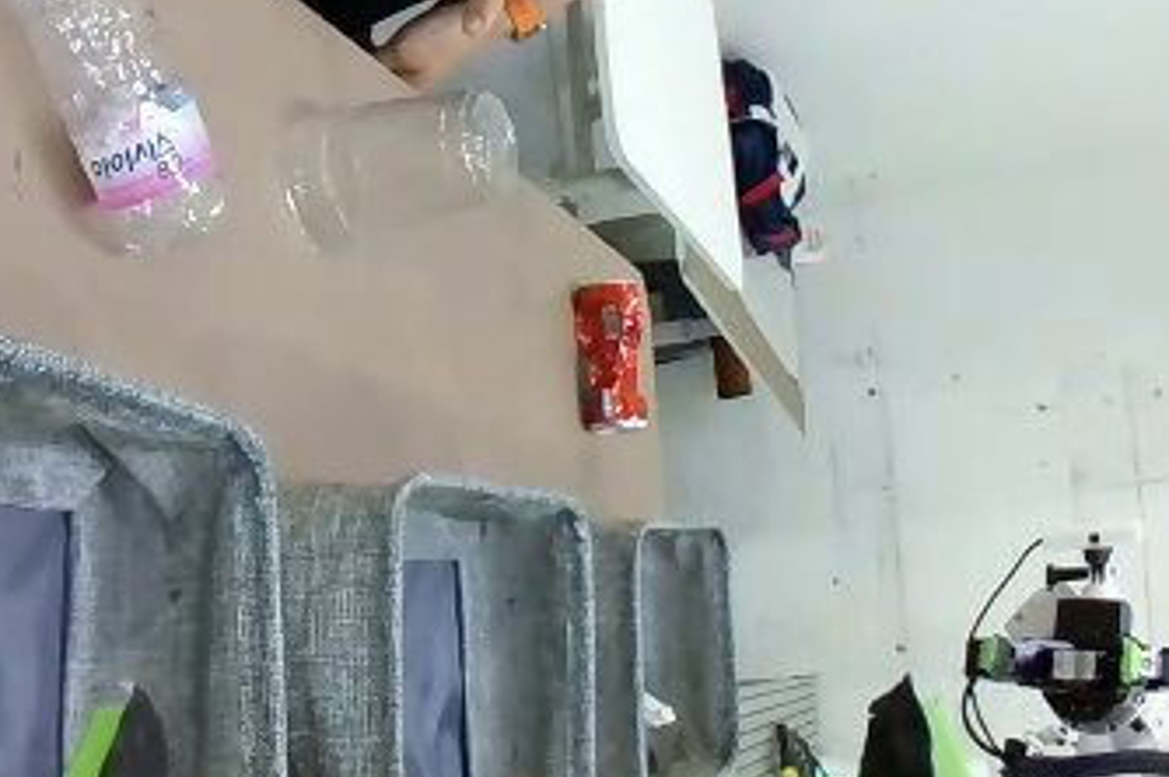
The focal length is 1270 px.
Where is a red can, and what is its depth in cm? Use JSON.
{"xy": [610, 306], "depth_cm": 106.3}
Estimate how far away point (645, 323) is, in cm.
109.1
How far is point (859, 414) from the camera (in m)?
3.639
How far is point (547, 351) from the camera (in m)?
1.001
